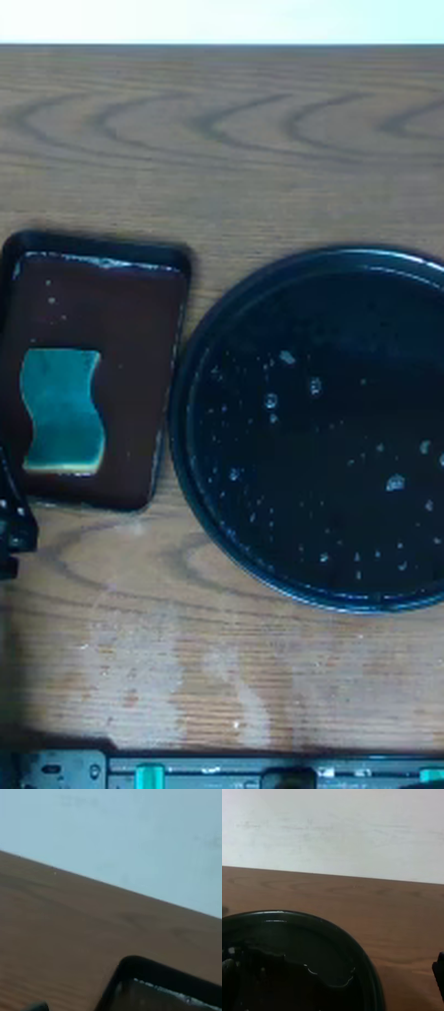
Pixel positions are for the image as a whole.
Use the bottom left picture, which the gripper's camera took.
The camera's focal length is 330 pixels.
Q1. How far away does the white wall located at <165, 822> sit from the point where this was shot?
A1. It's about 55.4cm away.

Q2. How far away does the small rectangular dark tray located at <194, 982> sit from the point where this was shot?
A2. It's about 39.3cm away.

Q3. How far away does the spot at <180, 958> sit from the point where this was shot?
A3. It's about 49.1cm away.

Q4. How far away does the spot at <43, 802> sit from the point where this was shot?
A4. It's about 58.2cm away.

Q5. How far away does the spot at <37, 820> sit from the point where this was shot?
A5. It's about 59.9cm away.

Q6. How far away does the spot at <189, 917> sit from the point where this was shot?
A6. It's about 60.0cm away.

